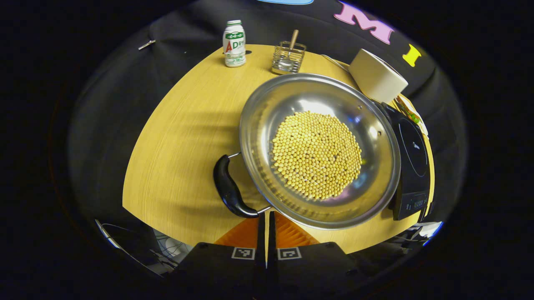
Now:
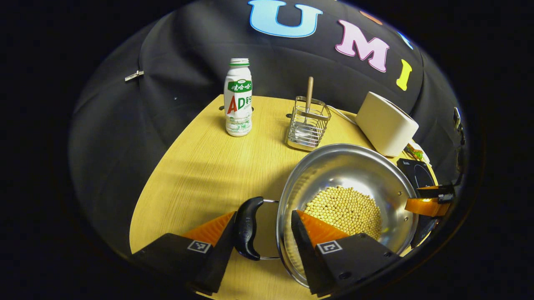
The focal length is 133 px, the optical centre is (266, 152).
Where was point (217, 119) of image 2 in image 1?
[219, 59]
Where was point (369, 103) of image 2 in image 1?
[360, 56]
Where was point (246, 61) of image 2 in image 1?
[239, 21]
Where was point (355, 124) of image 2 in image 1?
[347, 71]
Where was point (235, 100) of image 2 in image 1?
[230, 43]
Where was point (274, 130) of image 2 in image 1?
[264, 63]
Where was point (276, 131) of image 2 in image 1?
[266, 64]
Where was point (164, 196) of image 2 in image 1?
[175, 104]
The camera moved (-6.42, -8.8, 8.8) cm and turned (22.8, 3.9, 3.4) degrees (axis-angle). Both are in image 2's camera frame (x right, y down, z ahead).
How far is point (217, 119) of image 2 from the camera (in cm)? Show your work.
Match in image 1: (219, 59)
Lens distortion: too large to triangulate
Estimated depth ≈ 31.7 cm
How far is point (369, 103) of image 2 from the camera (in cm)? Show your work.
Match in image 1: (360, 56)
Lens distortion: too large to triangulate
Estimated depth ≈ 33.7 cm
